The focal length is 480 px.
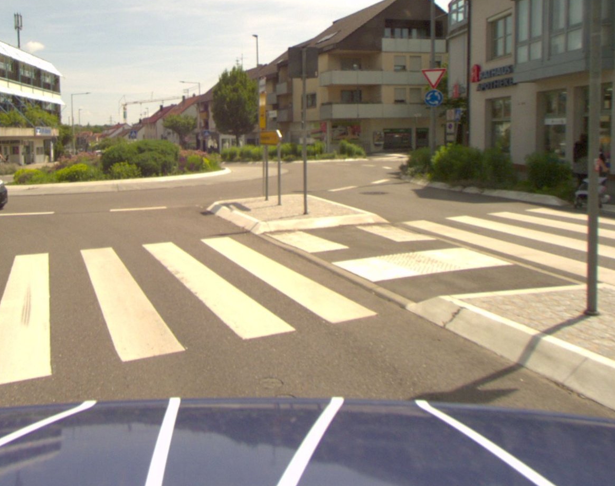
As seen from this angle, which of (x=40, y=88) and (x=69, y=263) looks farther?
(x=40, y=88)

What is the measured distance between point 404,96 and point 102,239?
38.7 m

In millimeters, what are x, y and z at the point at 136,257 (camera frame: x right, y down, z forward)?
(-2723, 274, 7345)

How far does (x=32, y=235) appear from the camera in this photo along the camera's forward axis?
30.0 feet

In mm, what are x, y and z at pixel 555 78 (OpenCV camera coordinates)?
(7131, -5099, 16460)

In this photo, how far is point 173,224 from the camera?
10.8 metres

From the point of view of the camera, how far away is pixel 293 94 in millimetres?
49154

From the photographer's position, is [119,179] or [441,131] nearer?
[119,179]

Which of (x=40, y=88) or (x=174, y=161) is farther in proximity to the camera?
(x=40, y=88)

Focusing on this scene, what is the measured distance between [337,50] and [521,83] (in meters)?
24.8

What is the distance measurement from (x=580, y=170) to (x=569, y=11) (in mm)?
6981

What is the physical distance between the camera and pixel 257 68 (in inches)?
2758

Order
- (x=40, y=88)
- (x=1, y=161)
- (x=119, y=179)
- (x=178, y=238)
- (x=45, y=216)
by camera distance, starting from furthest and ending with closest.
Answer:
1. (x=40, y=88)
2. (x=1, y=161)
3. (x=119, y=179)
4. (x=45, y=216)
5. (x=178, y=238)

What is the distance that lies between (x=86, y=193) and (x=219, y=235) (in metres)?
10.0

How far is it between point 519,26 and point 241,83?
33.0 metres

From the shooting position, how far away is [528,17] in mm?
17539

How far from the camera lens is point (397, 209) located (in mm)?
12452

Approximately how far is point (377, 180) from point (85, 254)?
1491 cm

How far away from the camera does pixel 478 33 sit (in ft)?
71.9

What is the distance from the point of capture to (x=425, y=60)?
1713 inches

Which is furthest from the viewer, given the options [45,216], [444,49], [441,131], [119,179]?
[441,131]

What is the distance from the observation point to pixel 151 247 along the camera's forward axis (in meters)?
8.05

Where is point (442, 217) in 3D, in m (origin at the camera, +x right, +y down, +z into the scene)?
(2.58, -0.61, 11.21)
